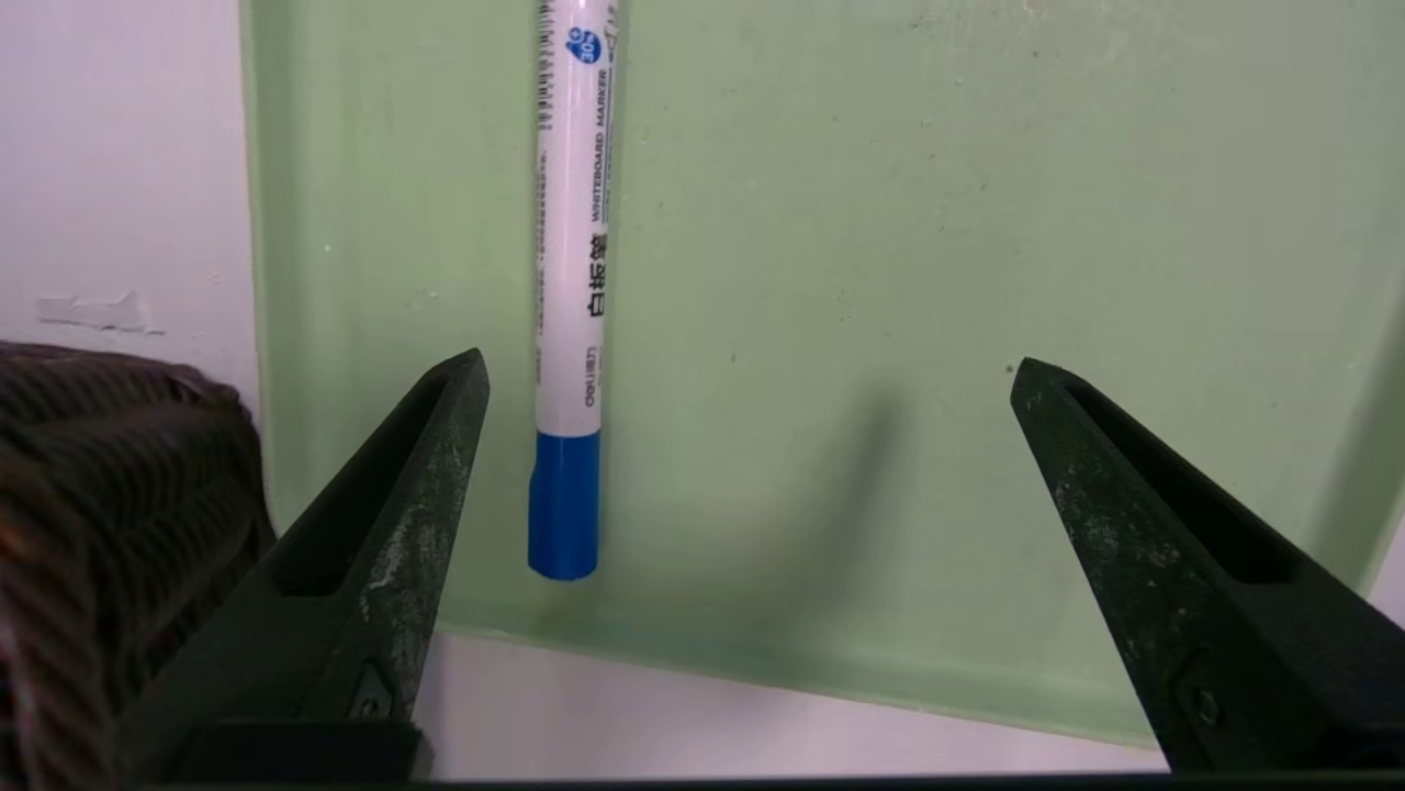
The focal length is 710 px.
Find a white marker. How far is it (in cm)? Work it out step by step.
Location: (571, 219)
Endpoints: (536, 289), (605, 291)
Size in pixels = sqrt((605 - 536)^2 + (291 - 289)^2) = 69 px
Physical size: about 1.5 cm
Distance = focal length * physical size / size in pixels = 710 * 1.5 / 69 = 15.4 cm
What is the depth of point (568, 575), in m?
0.17
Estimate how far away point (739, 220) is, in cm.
16.2
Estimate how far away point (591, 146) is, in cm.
14.8
